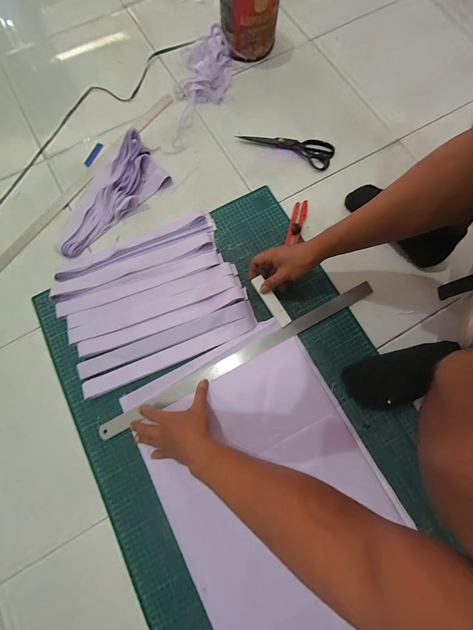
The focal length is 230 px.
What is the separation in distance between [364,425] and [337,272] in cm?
31.9

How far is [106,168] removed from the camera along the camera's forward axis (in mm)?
550

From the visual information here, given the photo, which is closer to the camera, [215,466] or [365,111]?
[215,466]

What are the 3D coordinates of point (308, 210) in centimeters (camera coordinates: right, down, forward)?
(17.0, -24.6, 53.1)

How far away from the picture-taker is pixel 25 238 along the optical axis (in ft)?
1.69

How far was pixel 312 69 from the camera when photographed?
0.62m

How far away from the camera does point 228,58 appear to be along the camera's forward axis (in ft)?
1.98

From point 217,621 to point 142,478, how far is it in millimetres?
256

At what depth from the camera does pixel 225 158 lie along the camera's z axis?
573mm

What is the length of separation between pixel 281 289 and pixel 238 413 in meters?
0.27

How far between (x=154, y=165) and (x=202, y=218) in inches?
7.32

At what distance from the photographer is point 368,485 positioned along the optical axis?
0.39 meters

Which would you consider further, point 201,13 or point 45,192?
point 201,13

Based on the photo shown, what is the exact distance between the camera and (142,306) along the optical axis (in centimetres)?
47.5

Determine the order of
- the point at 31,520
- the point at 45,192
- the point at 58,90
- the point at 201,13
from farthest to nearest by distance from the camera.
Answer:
1. the point at 58,90
2. the point at 201,13
3. the point at 45,192
4. the point at 31,520

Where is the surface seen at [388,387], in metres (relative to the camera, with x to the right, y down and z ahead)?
(0.303, 0.144, 0.449)

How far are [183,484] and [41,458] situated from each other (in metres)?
0.31

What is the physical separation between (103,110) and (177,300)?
0.55 m

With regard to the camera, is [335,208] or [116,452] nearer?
[116,452]

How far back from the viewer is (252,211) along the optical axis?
0.53 meters

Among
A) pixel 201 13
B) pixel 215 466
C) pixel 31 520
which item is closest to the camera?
pixel 215 466

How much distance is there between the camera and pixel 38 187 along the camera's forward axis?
0.56 meters

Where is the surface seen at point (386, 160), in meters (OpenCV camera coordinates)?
(0.371, -0.382, 0.556)
